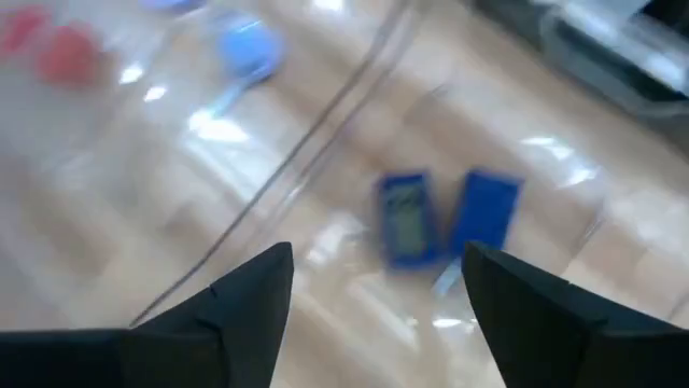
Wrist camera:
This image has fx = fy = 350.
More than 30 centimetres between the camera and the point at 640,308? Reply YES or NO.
NO

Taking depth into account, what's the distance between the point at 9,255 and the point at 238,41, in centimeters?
Somewhere around 27.1 centimetres.

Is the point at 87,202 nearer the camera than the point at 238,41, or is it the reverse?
The nearer one is the point at 238,41.

